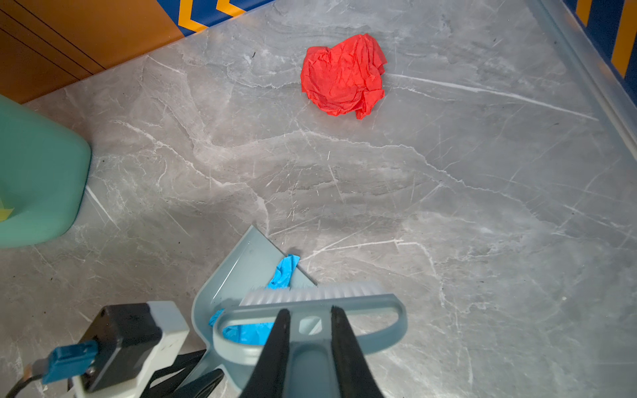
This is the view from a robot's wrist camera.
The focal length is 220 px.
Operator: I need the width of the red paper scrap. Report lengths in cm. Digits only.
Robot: 10.3
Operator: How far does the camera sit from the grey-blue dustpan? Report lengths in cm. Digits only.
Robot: 27.6
